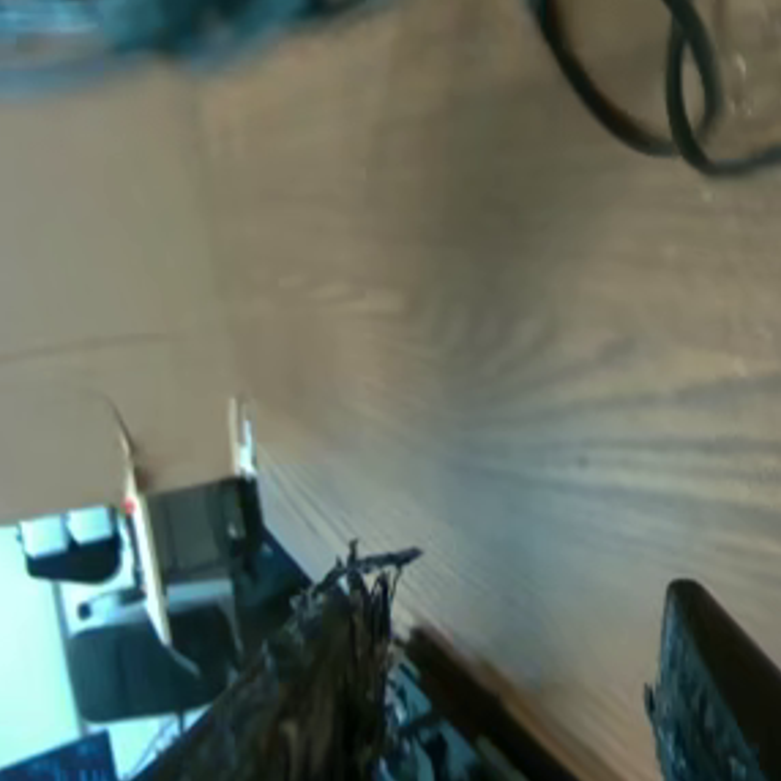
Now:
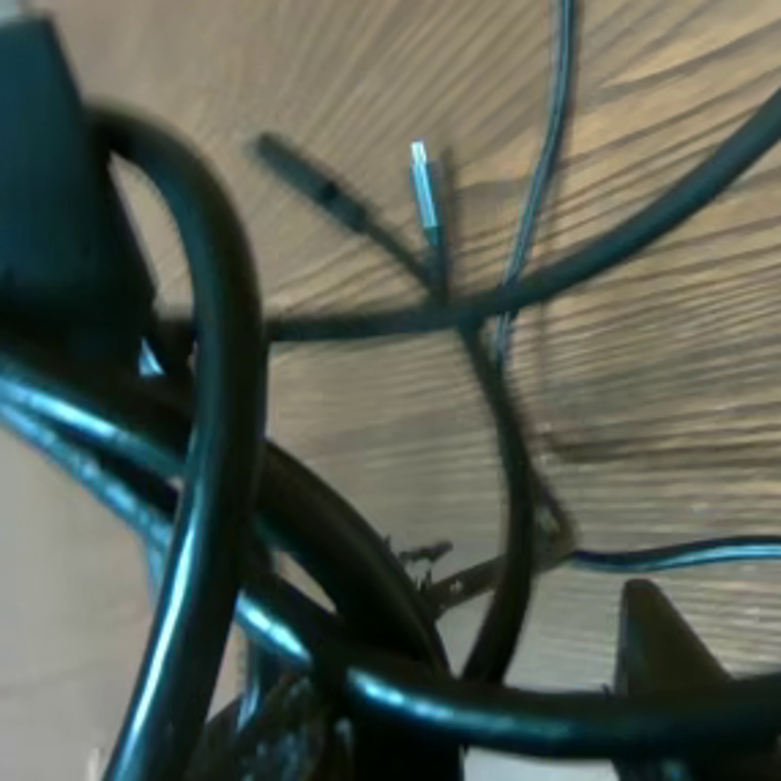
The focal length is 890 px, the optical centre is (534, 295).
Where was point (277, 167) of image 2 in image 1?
out of view
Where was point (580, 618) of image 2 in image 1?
[754, 272]
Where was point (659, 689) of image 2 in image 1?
on the gripper
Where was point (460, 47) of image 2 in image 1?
out of view
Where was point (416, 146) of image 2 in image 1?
out of view
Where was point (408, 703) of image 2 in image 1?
on the gripper
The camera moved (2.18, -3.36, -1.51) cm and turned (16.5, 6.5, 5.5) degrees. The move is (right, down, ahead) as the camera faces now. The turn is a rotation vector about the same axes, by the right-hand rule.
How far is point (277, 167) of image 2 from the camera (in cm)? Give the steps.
Same point in image 1: out of view, so can't triangulate
Depth by eye ≈ 40.2 cm
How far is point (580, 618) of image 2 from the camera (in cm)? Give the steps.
Same point in image 1: (754, 272)
Lens distortion: small
With the camera's turn undone = (754, 272) rotated by (-16.5, -6.5, -5.5) degrees = (663, 515)
Parallax in y = 515 − 618 = -103 px
Pixels from centre = 515 − 295 = 220 px
Depth = (focal length × move down − pixels from centre × move ahead) ÷ parallax = (890 × (-3.36) − 220 × (-1.51)) ÷ (-103) = (-2990.4 − (-332.2)) ÷ (-103) = -2658.2 ÷ (-103) = 25.8 cm
